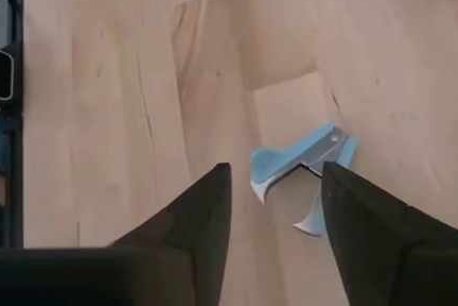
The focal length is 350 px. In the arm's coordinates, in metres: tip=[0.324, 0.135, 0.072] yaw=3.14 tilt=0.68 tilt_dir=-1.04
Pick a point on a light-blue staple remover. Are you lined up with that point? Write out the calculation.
Light-blue staple remover: at (306, 150)
Where the gripper would land if it went straight down: (326, 183)
Gap right in the picture: about -0.007 m
Gap up in the picture: about 0.016 m
Picture right, in the arm's axes = (cos(yaw), sin(yaw)) = (cos(3.14), sin(3.14)) = (-1.000, 0.002)
Picture up, in the arm's axes = (-sin(yaw), cos(yaw)) = (-0.002, -1.000)
Move = gap right * picture right + gap up * picture up = -0.007 * (-1.000, 0.002) + 0.016 * (-0.002, -1.000) = (0.007, -0.016) m
Goal = tip + move = (0.324, 0.135) + (0.007, -0.016) = (0.331, 0.119) m
Distance to move = sqrt(0.007^2 + (-0.016)^2) = 0.017 m
Lined up (within 0.02 m)? 0.017 < 0.02, so yes
